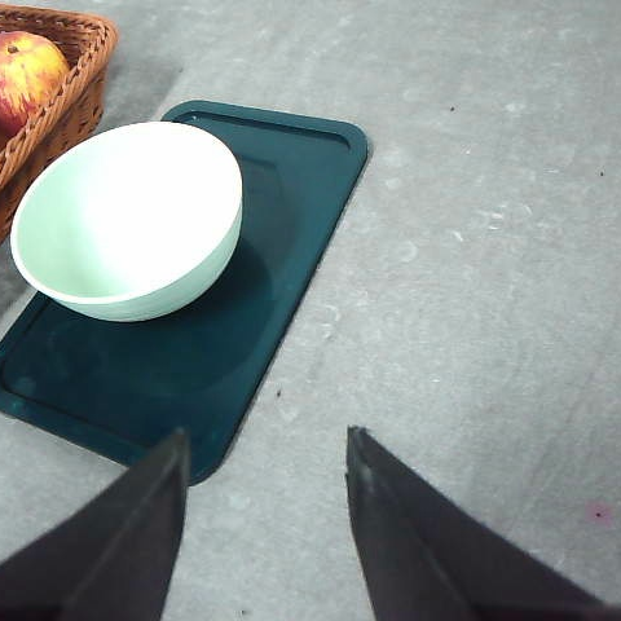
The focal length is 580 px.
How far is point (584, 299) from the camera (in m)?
0.315
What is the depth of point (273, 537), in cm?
28.0
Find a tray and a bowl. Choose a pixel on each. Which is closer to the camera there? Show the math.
Tray: at (111, 387), depth ≈ 33.5 cm
Bowl: at (126, 227), depth ≈ 37.0 cm
Comparison: 33.5 < 37.0
Answer: tray
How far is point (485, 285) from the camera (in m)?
0.330
